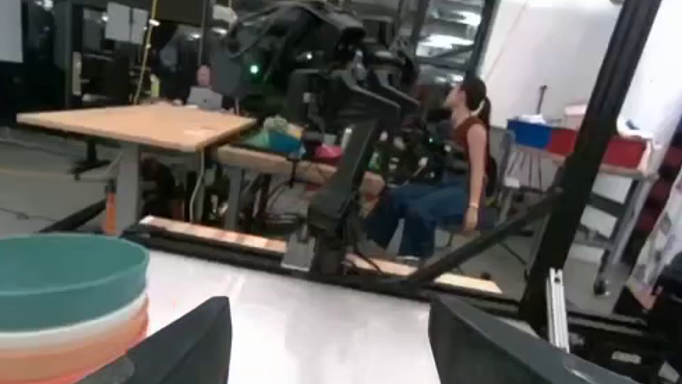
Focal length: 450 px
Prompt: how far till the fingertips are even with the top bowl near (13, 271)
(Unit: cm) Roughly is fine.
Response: Close to 23 cm.

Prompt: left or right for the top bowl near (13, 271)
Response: Left for the top bowl near (13, 271).

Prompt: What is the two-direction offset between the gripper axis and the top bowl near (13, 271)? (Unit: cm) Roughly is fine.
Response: You'd move 23 cm left and 9 cm down.

